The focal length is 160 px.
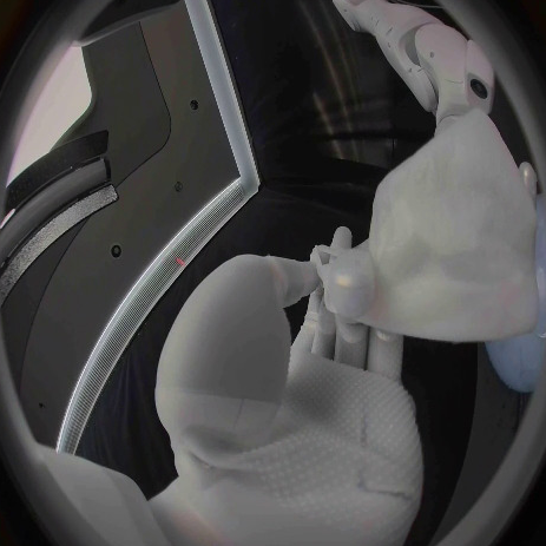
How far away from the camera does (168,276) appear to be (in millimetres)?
1121

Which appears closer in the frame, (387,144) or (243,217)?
(387,144)

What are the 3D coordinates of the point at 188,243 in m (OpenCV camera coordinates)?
(-0.693, -0.195, 1.195)

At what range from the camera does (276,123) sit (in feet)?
3.726

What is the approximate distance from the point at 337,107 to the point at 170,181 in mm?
1244

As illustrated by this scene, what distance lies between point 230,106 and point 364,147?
1.152 m

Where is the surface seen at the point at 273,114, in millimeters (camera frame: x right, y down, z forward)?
(-5, -1065, 1101)

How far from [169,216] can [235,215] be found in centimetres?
60.0

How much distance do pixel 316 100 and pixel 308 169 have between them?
457 millimetres

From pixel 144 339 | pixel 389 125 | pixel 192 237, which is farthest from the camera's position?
pixel 192 237

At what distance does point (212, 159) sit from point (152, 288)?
0.962 m

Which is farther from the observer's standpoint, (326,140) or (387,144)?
(326,140)

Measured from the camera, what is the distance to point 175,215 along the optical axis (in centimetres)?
106.1

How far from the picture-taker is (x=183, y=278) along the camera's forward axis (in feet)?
3.790

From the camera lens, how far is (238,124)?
122.9 cm

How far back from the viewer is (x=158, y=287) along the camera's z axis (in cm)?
107.6

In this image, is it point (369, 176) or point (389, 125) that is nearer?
point (389, 125)

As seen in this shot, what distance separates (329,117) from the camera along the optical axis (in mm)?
885

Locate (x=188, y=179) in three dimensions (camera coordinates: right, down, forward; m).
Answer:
(-0.656, -0.578, 1.061)

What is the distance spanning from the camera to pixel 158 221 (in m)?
0.977

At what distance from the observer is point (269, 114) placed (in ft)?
3.669

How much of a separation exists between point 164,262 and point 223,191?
2.275ft

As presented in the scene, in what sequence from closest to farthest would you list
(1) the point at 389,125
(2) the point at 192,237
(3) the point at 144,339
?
(1) the point at 389,125 → (3) the point at 144,339 → (2) the point at 192,237
